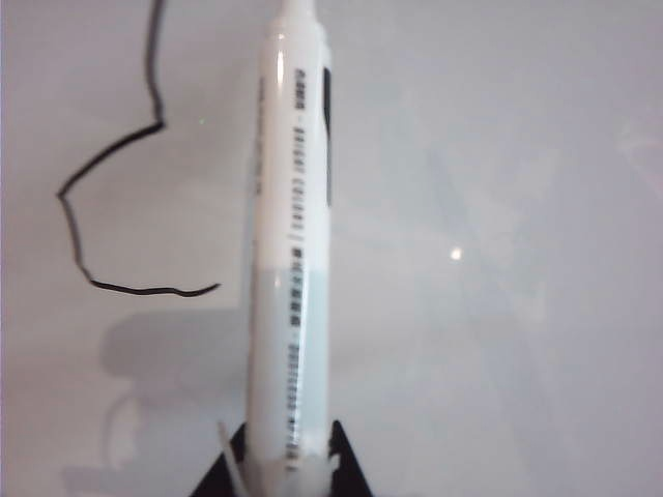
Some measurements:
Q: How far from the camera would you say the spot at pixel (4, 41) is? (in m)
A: Somewhere near 0.159 meters.
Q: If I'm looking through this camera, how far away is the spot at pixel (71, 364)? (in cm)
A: Estimated at 24.0 centimeters.
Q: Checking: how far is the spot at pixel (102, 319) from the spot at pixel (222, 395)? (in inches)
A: 2.6 inches or so.
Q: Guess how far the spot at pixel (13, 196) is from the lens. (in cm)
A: Approximately 19.3 centimeters.
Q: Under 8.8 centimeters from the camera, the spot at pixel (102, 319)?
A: No
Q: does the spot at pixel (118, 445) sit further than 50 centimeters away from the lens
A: No
